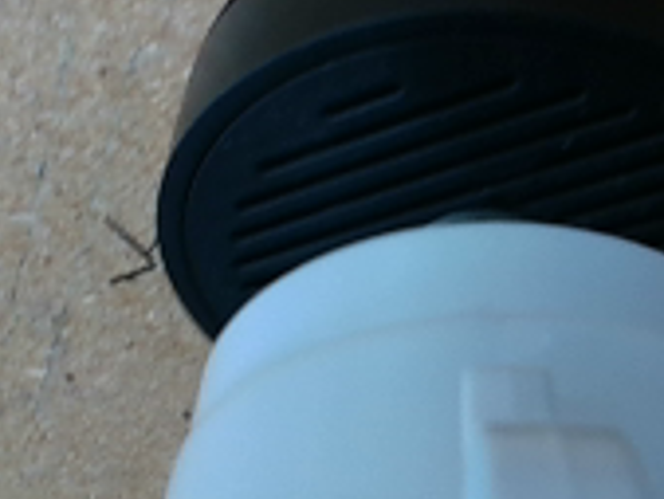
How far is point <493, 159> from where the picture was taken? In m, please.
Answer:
Around 0.196m.
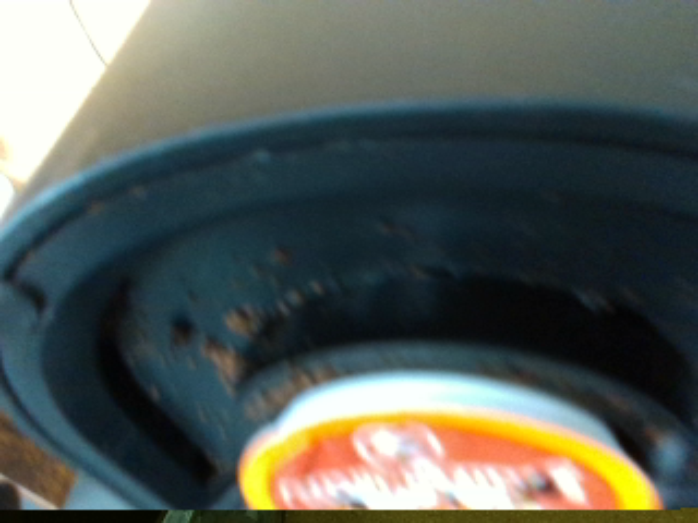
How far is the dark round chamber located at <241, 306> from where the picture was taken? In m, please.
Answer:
Around 0.079m.
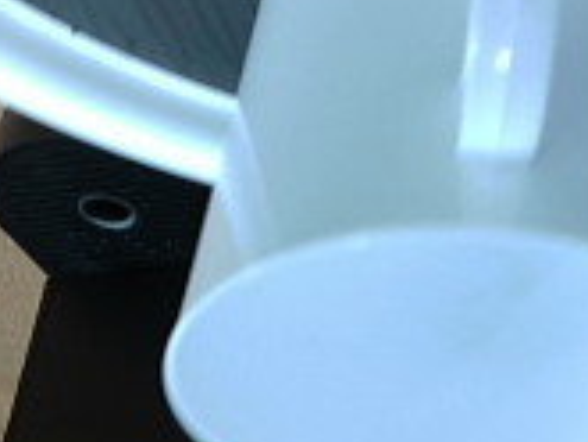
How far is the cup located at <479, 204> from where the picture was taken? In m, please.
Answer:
Around 0.104m.
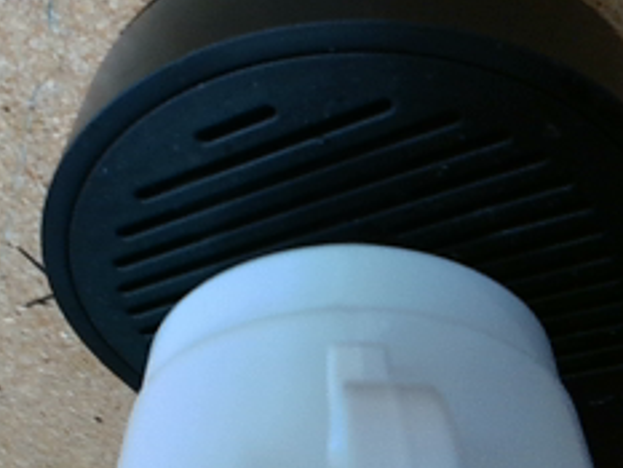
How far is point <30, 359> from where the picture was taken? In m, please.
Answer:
Around 0.229m.
